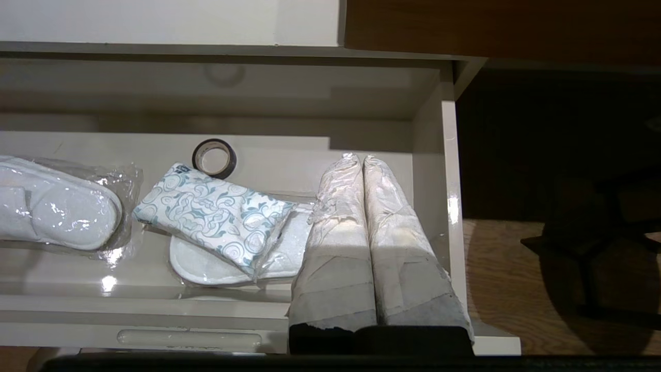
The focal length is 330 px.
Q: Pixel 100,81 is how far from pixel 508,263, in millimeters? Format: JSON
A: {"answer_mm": 1005}
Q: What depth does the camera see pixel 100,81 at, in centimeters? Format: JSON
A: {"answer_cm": 43.0}
